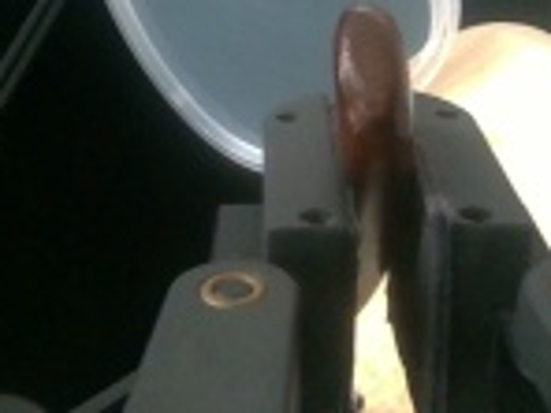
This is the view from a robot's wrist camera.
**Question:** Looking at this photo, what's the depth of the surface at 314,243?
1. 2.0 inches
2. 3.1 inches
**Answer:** 2

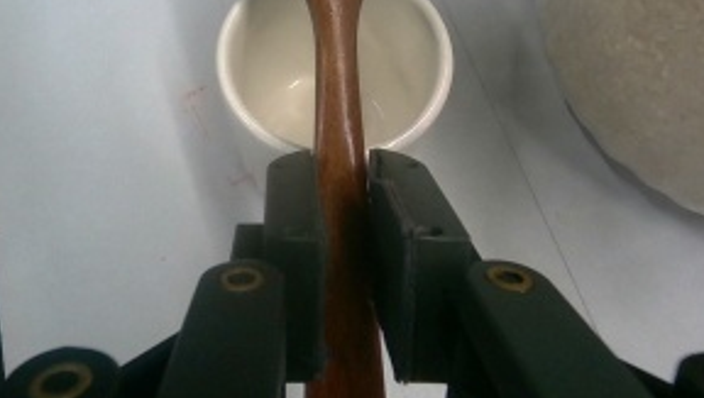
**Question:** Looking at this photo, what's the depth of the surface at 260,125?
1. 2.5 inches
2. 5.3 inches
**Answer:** 2

